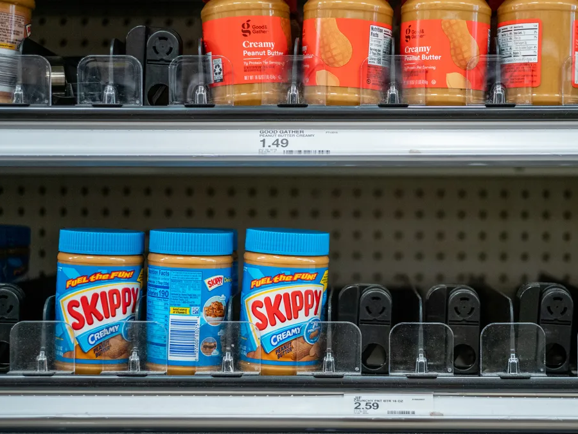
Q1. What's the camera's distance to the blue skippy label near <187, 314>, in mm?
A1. 799 millimetres.

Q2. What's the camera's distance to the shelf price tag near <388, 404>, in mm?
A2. 789 millimetres.

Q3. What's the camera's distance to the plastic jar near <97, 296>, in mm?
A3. 803 millimetres.

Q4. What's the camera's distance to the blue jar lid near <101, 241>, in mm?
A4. 806 millimetres.

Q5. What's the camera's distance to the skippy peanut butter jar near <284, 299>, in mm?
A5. 797 millimetres.

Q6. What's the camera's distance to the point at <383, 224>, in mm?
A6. 1077 millimetres.

